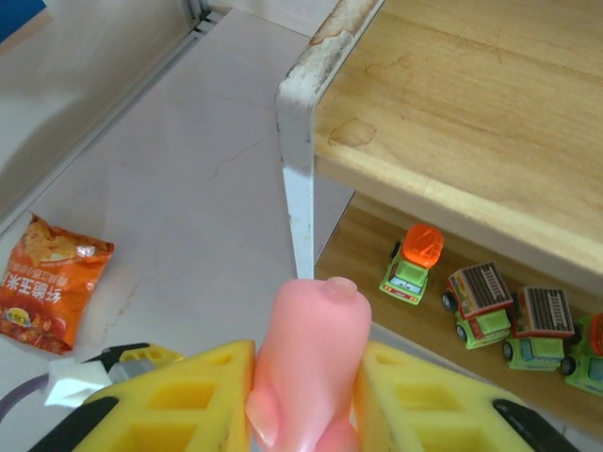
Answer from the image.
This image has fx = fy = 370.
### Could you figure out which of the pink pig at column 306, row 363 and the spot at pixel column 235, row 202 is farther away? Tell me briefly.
The spot at pixel column 235, row 202 is the farther one.

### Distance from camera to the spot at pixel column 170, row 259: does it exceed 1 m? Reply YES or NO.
NO

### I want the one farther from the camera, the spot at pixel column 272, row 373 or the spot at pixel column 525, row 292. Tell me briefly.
the spot at pixel column 525, row 292

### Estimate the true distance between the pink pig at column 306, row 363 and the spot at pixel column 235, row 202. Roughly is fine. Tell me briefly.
Approximately 0.42 m.

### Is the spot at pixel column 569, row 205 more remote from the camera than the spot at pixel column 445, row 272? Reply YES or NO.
NO

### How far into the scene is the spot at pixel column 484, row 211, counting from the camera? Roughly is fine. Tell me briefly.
That's 0.11 m.

